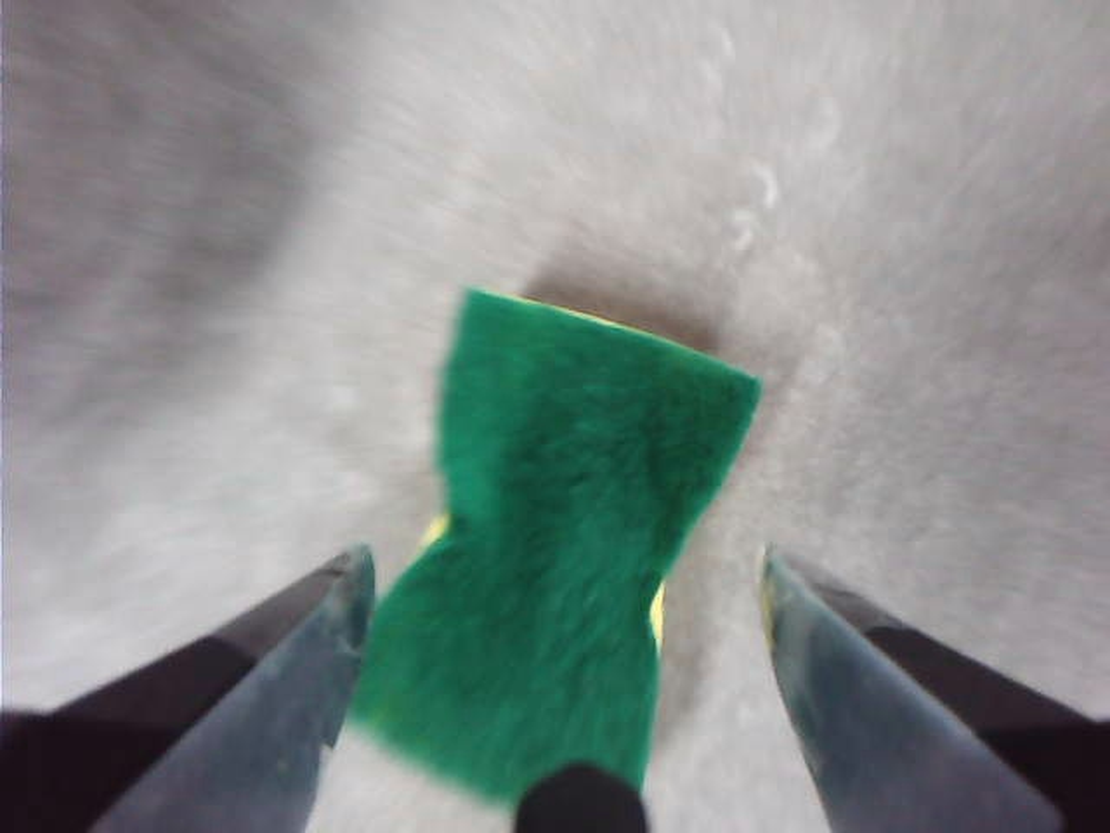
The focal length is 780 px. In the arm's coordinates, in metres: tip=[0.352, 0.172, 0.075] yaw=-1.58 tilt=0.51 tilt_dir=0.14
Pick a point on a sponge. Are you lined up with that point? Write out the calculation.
Sponge: at (592, 434)
Going straight down, the gripper lands at: (579, 557)
Gap right in the picture: about 0.002 m
Gap up in the picture: about 0.026 m
Picture right, in the arm's axes = (cos(yaw), sin(yaw)) = (cos(-1.58), sin(-1.58)) = (-0.009, -1.000)
Picture up, in the arm's axes = (-sin(yaw), cos(yaw)) = (1.000, -0.009)
Move = gap right * picture right + gap up * picture up = 0.002 * (-0.009, -1.000) + 0.026 * (1.000, -0.009) = (0.026, -0.002) m
Target = tip + move = (0.352, 0.172) + (0.026, -0.002) = (0.378, 0.170) m
Length of the move = sqrt(0.026^2 + (-0.002)^2) = 0.026 m
Lined up (within 0.02 m)? 0.026 >= 0.02, so no
